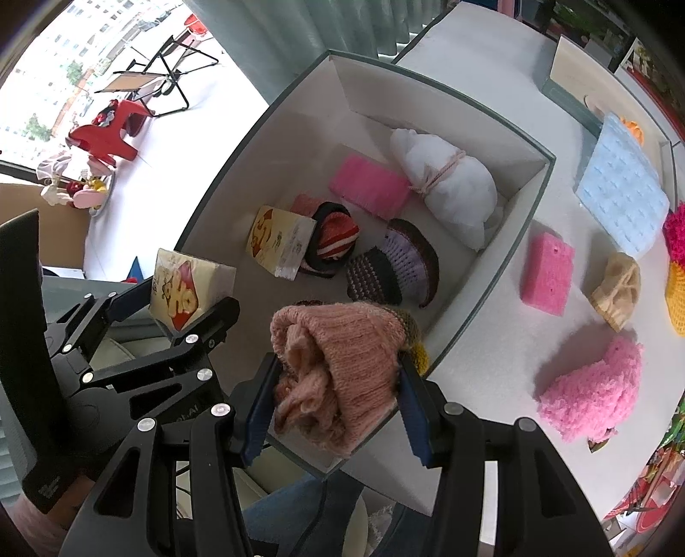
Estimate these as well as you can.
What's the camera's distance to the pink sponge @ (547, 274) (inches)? around 7 inches
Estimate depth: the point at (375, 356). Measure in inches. around 4 inches
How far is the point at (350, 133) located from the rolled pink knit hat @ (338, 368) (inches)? around 10 inches
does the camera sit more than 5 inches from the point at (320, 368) no
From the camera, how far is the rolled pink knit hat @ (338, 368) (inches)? around 4 inches
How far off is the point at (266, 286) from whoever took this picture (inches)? around 10 inches
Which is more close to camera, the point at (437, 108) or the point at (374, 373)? the point at (374, 373)
